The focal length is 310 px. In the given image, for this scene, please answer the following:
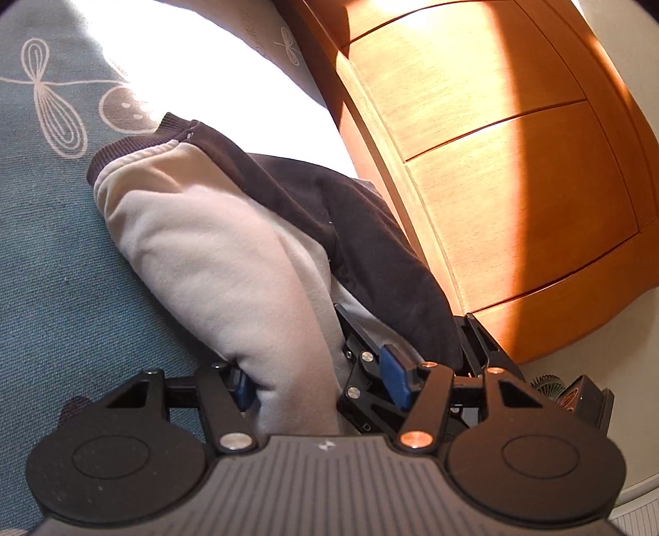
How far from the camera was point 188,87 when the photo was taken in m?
0.220

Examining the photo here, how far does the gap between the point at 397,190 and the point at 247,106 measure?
0.260m

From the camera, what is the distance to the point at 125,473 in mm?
44

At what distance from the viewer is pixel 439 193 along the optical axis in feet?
1.440

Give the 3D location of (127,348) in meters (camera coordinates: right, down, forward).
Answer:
(-0.102, 0.035, 0.130)

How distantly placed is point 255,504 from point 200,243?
0.322 ft

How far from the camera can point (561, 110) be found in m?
0.345

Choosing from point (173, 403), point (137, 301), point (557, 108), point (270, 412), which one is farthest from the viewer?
point (557, 108)

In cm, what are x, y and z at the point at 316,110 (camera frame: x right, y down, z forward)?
(-1.6, -26.5, 43.3)

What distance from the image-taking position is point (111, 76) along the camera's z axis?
0.150 meters

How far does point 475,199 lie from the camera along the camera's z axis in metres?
0.417

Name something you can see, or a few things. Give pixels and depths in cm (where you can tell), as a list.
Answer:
- wooden headboard (515, 185): 38.8 cm
- garment (214, 255): 11.6 cm
- bed (53, 264)

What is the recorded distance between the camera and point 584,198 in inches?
13.88

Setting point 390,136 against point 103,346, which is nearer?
point 103,346

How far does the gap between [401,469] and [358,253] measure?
0.500ft

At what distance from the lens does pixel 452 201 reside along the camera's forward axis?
1.414 feet

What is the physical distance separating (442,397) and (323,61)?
0.574 metres

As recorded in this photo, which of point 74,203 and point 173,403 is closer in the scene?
point 173,403
